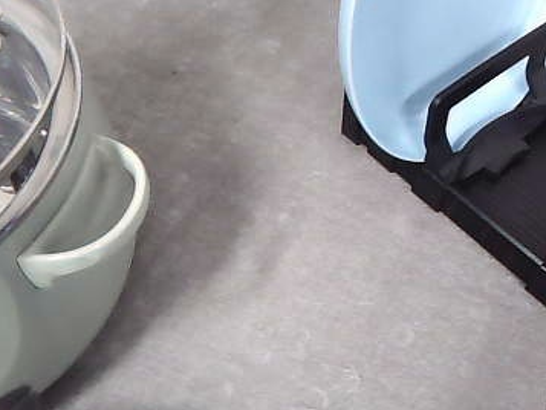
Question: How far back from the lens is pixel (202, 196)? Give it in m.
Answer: 0.459 metres

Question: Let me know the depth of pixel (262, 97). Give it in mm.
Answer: 511 millimetres

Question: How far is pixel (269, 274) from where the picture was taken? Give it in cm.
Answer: 42.2 centimetres

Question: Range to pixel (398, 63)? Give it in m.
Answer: 0.416 metres

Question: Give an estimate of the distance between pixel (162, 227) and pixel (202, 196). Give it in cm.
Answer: 3.4 centimetres

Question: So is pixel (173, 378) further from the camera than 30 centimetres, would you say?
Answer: yes

